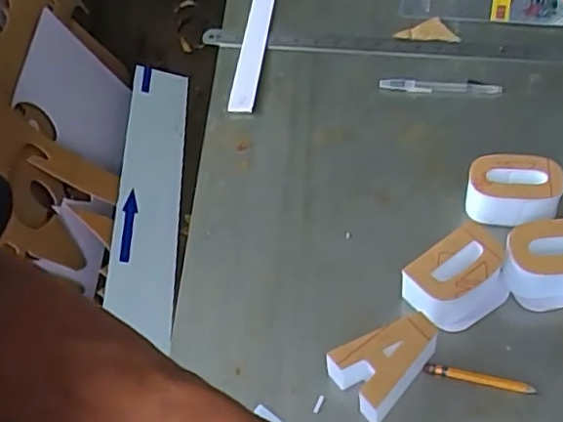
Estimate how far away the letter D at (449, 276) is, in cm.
54.1
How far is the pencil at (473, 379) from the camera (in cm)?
51.2
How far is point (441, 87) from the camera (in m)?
0.708
